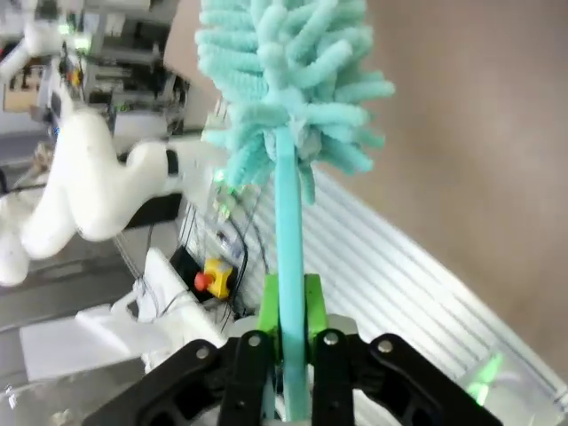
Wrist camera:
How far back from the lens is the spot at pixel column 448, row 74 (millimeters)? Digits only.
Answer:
308
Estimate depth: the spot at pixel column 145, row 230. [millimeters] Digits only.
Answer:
2904
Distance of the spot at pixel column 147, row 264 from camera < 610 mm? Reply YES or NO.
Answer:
NO
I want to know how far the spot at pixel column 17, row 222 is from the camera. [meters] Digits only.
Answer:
0.555
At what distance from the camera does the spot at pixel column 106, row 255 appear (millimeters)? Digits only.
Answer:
3257
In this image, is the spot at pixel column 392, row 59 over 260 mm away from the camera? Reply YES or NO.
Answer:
YES
